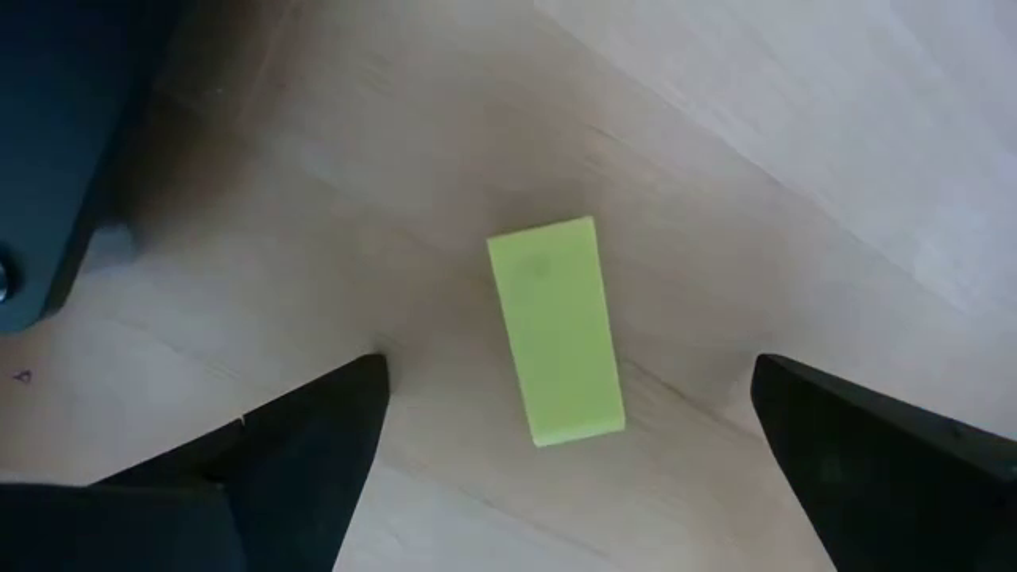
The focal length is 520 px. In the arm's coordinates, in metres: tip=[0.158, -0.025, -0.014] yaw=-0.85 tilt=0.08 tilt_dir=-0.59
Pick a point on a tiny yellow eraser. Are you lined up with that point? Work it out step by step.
Tiny yellow eraser: pixel (553, 331)
Going straight down, the gripper lands at: (559, 378)
Offset right in the image ≈ -0.001 m
Offset up in the image ≈ 0.011 m
Image right, in the arm's axes = (cos(yaw), sin(yaw)) = (cos(-0.85), sin(-0.85)) = (0.660, -0.751)
Image up, in the arm's axes = (-sin(yaw), cos(yaw)) = (0.751, 0.660)
Move = offset right × image right + offset up × image up = -0.001 × (0.660, -0.751) + 0.011 × (0.751, 0.660) = (0.008, 0.008) m
Goal = tip + move = (0.158, -0.025) + (0.008, 0.008) = (0.166, -0.017) m
Length of the move = √(0.008² + 0.008²) = 0.011 m
Lined up (within 0.02 m)? 0.011 < 0.02, so yes
